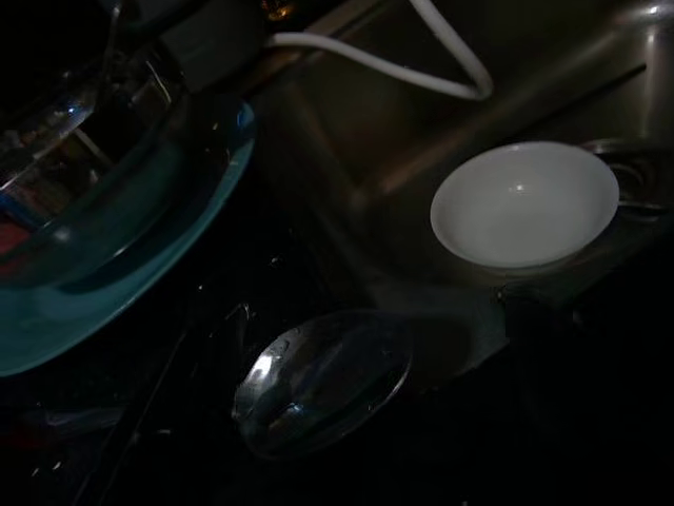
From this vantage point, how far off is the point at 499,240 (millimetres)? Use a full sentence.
Relative to the camera, the point at 499,240 sits at a depth of 393 mm.
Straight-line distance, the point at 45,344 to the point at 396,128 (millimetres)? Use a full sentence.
The segment joining the point at 45,344 and the point at 396,128 has a length of 374 mm.
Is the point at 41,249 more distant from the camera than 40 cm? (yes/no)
no
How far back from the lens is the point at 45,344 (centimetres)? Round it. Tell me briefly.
The depth of the point at 45,344 is 21 cm.
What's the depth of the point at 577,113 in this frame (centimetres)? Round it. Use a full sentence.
The z-distance from the camera to the point at 577,113 is 46 cm.
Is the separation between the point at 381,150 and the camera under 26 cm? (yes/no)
no
